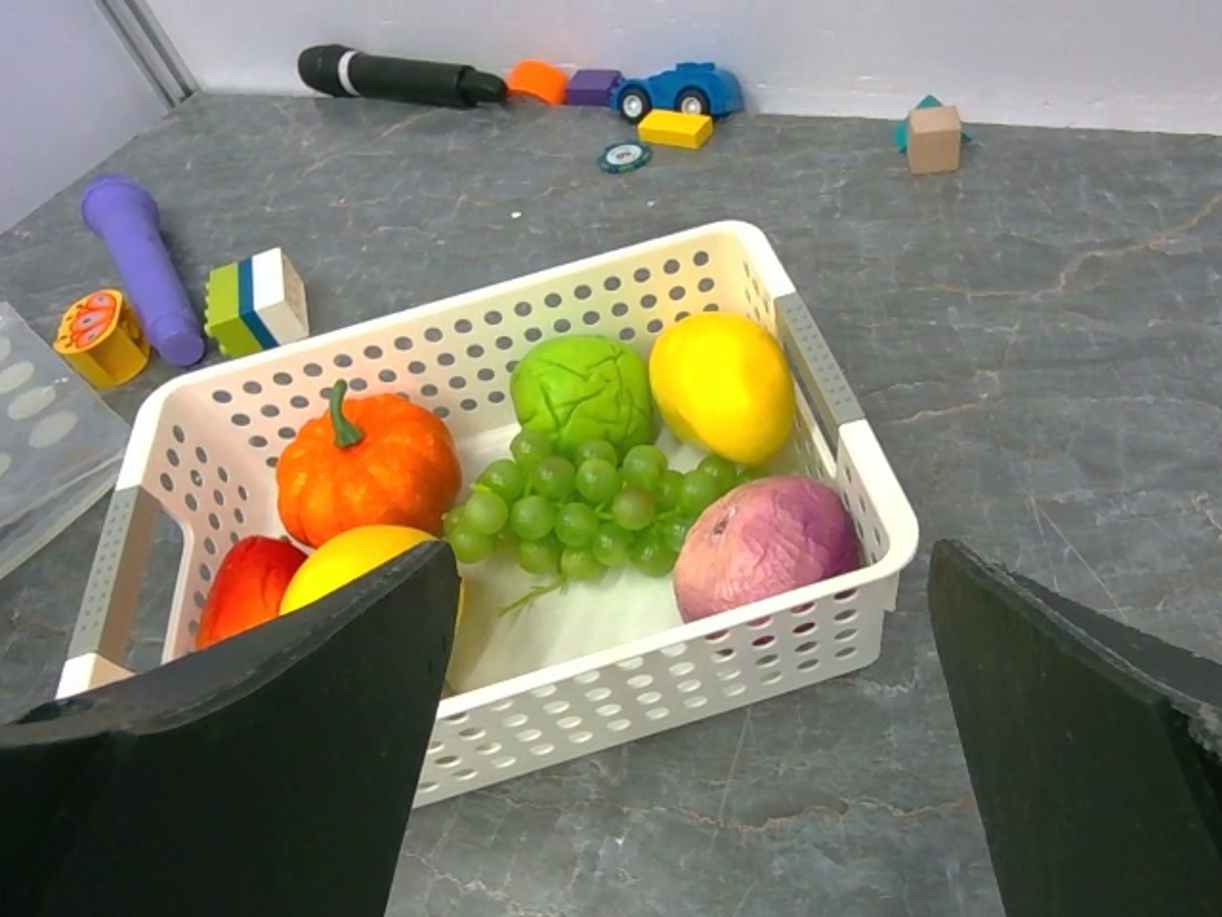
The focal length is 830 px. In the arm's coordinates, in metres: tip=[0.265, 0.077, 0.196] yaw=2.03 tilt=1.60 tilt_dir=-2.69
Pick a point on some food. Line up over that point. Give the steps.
Food: pixel (768, 543)
Where the gripper would land: (775, 852)
Offset right in the picture ~ 0.008 m
Offset up in the picture ~ 0.082 m
Picture right, in the arm's axes = (cos(yaw), sin(yaw)) = (cos(2.03), sin(2.03)) = (-0.443, 0.896)
Picture up, in the arm's axes = (-sin(yaw), cos(yaw)) = (-0.896, -0.443)
Move = offset right * picture right + offset up * picture up = 0.008 * (-0.443, 0.896) + 0.082 * (-0.896, -0.443) = (-0.077, -0.029) m
Target = tip + move = (0.265, 0.077) + (-0.077, -0.029) = (0.188, 0.048) m
Distance to move = sqrt((-0.077)**2 + (-0.029)**2) = 0.082 m
Lined up before the move (within 0.02 m)? 0.082 >= 0.02, so no
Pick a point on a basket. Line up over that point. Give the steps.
Basket: pixel (606, 673)
Where the gripper would land: (775, 852)
Offset right in the picture ~ -0.047 m
Offset up in the picture ~ 0.036 m
Picture right, in the arm's axes = (cos(yaw), sin(yaw)) = (cos(2.03), sin(2.03)) = (-0.443, 0.896)
Picture up, in the arm's axes = (-sin(yaw), cos(yaw)) = (-0.896, -0.443)
Move = offset right * picture right + offset up * picture up = -0.047 * (-0.443, 0.896) + 0.036 * (-0.896, -0.443) = (-0.011, -0.058) m
Target = tip + move = (0.265, 0.077) + (-0.011, -0.058) = (0.254, 0.019) m
Distance to move = sqrt((-0.011)**2 + (-0.058)**2) = 0.059 m
Lined up before the move (within 0.02 m)? 0.059 >= 0.02, so no
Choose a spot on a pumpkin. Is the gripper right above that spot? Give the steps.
Pumpkin: pixel (369, 472)
Where the gripper would land: (775, 852)
Offset right in the picture ~ -0.164 m
Offset up in the picture ~ 0.146 m
Picture right, in the arm's axes = (cos(yaw), sin(yaw)) = (cos(2.03), sin(2.03)) = (-0.443, 0.896)
Picture up, in the arm's axes = (-sin(yaw), cos(yaw)) = (-0.896, -0.443)
Move = offset right * picture right + offset up * picture up = -0.164 * (-0.443, 0.896) + 0.146 * (-0.896, -0.443) = (-0.058, -0.212) m
Target = tip + move = (0.265, 0.077) + (-0.058, -0.212) = (0.207, -0.135) m
Distance to move = sqrt((-0.058)**2 + (-0.212)**2) = 0.220 m
Lined up (within 0.02 m)? 0.220 >= 0.02, so no
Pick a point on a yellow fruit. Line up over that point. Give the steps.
Yellow fruit: pixel (718, 367)
Where the gripper would land: (775, 852)
Offset right in the picture ~ -0.007 m
Offset up in the picture ~ 0.165 m
Picture right, in the arm's axes = (cos(yaw), sin(yaw)) = (cos(2.03), sin(2.03)) = (-0.443, 0.896)
Picture up, in the arm's axes = (-sin(yaw), cos(yaw)) = (-0.896, -0.443)
Move = offset right * picture right + offset up * picture up = -0.007 * (-0.443, 0.896) + 0.165 * (-0.896, -0.443) = (-0.145, -0.079) m
Target = tip + move = (0.265, 0.077) + (-0.145, -0.079) = (0.120, -0.002) m
Distance to move = sqrt((-0.145)**2 + (-0.079)**2) = 0.165 m
Lined up before the move (within 0.02 m)? 0.165 >= 0.02, so no
